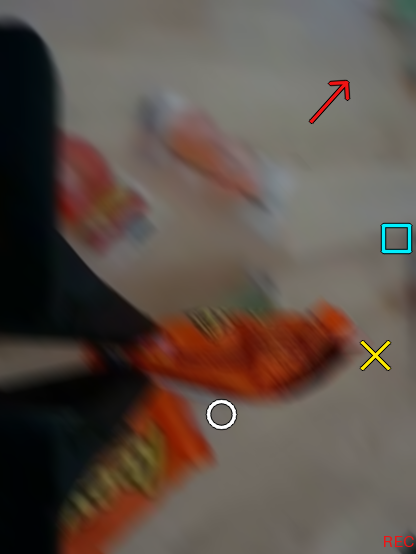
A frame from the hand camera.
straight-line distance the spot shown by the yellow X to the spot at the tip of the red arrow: 6 inches
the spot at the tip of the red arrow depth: 9 inches
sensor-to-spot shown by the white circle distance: 6 inches
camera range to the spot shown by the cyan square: 9 inches
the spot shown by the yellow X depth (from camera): 9 inches
